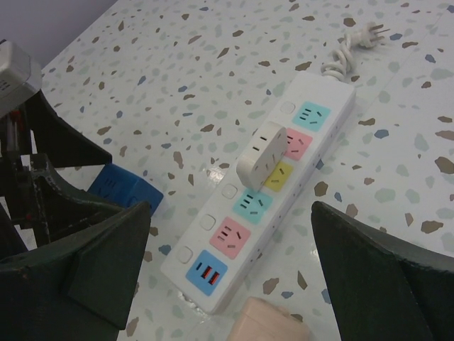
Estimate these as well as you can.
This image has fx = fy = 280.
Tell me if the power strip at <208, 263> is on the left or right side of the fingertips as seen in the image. left
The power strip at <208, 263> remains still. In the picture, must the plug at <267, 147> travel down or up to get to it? down
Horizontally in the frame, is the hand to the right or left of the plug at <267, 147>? left
